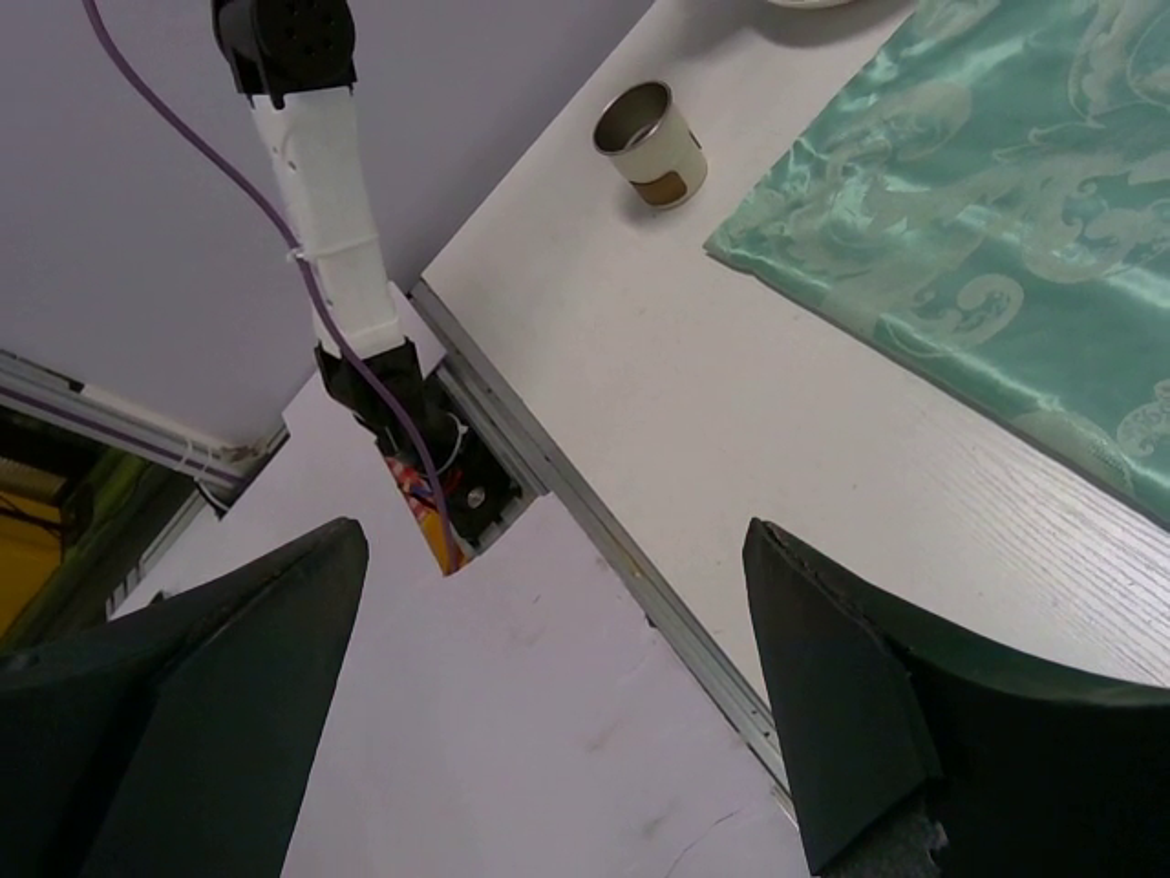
is the small cup thinner than 5.1 cm across
Answer in JSON.
Answer:
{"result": false}
